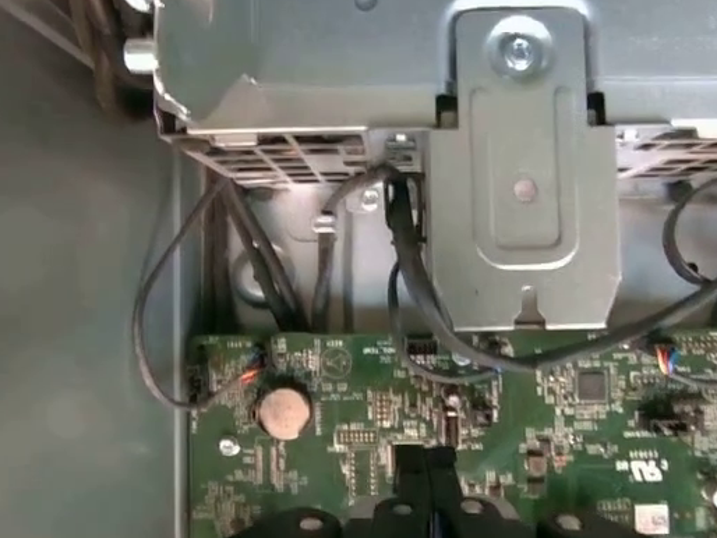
> For the surface at [389, 173] and the surface at [360, 180], which is farther from the camera?
The surface at [360, 180] is further.
> Please determine whether the surface at [693, 208] is closer to the camera than the surface at [401, 456]. True or false?
False.
> Say which is more distant from the camera: the surface at [399, 137] or the surface at [638, 248].
The surface at [638, 248] is further away.
> How far is the surface at [342, 470] from where the picture was taken?
I'd say 22.4 centimeters.
> Distance from the surface at [638, 248] to the surface at [389, 173]?
12.7 centimeters or so.
